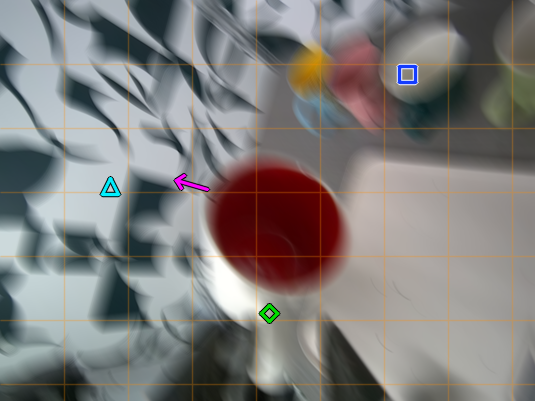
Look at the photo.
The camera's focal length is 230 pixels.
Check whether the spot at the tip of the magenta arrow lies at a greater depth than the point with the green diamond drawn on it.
yep
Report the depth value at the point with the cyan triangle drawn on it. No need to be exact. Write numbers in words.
five hundred ninety-five millimetres
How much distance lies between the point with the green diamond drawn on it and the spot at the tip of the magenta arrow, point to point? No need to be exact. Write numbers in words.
six hundred sixty-three millimetres
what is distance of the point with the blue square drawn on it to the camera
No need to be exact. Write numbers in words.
three hundred eleven millimetres
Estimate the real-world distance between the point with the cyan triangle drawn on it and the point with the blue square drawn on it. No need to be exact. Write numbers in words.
six hundred eighty-one millimetres
